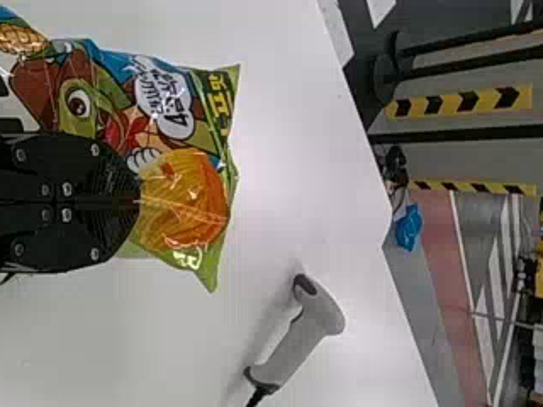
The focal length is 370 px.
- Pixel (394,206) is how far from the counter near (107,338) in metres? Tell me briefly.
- About 2.44 meters.
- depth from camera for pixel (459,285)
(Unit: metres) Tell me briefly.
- 4.47 meters.
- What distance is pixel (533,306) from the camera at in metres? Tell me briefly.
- 7.51 meters or so.
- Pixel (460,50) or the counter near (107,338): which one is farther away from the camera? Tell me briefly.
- It would be pixel (460,50).
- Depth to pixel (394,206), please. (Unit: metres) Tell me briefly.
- It's roughly 2.56 meters from the lens.
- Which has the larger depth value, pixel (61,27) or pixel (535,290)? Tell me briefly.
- Probably pixel (535,290).
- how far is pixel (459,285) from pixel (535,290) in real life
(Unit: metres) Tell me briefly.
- Close to 4.40 meters.
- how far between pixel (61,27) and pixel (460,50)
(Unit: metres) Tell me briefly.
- I'd say 2.92 meters.
